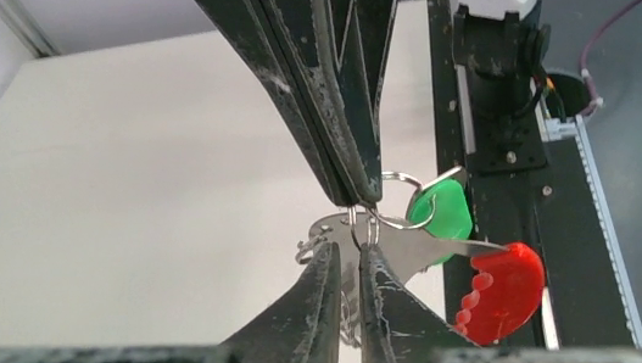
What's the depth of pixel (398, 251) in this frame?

Roughly 0.158 m from the viewpoint.

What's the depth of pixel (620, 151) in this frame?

Roughly 0.525 m from the viewpoint.

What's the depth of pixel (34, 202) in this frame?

Roughly 0.715 m from the viewpoint.

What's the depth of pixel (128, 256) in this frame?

Roughly 0.617 m from the viewpoint.

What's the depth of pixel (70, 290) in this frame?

Roughly 0.609 m from the viewpoint.

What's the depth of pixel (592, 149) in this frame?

Roughly 0.536 m from the viewpoint.

